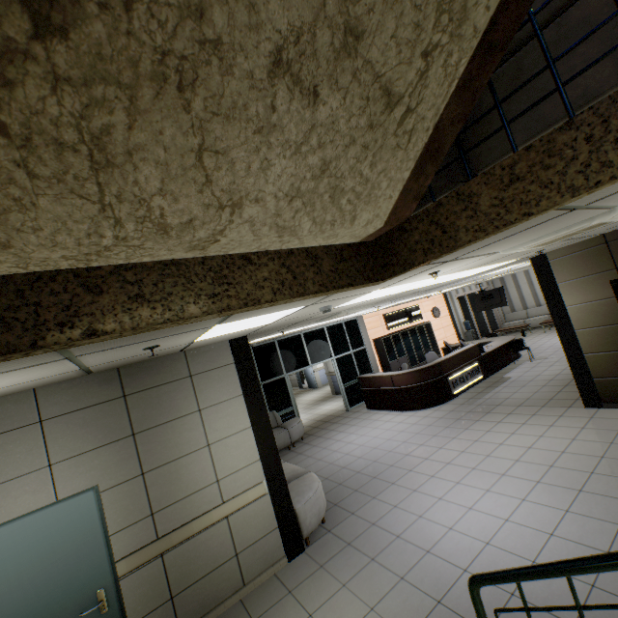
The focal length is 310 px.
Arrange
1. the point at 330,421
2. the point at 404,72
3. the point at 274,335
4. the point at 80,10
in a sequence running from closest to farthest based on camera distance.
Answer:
1. the point at 80,10
2. the point at 404,72
3. the point at 274,335
4. the point at 330,421

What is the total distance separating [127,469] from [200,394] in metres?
1.16

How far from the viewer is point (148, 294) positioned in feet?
4.57

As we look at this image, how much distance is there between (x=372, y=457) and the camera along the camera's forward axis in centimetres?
700

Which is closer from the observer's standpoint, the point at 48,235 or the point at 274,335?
the point at 48,235

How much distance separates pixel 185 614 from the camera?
145 inches

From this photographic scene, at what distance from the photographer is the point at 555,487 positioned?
434cm

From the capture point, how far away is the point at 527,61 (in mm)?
1591

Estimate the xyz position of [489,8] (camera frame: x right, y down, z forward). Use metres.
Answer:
(0.73, -1.22, 1.25)

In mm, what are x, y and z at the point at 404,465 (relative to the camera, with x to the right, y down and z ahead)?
(1903, 3140, 6184)

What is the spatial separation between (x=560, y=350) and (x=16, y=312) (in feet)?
47.6

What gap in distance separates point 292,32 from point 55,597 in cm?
493

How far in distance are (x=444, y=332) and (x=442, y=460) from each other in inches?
414

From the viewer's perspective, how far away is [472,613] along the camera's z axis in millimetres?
2963

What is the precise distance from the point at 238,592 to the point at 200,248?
15.5ft

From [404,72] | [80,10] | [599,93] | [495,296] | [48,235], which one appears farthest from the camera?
[495,296]

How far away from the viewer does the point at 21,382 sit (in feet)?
8.72

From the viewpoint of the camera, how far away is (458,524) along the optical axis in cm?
417

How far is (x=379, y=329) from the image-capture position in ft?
43.4

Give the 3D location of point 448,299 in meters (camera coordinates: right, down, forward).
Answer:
(7.34, -0.48, 16.25)

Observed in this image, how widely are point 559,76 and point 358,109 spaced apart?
42.5 inches

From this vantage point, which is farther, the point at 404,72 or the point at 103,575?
the point at 103,575

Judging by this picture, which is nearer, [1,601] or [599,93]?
[599,93]
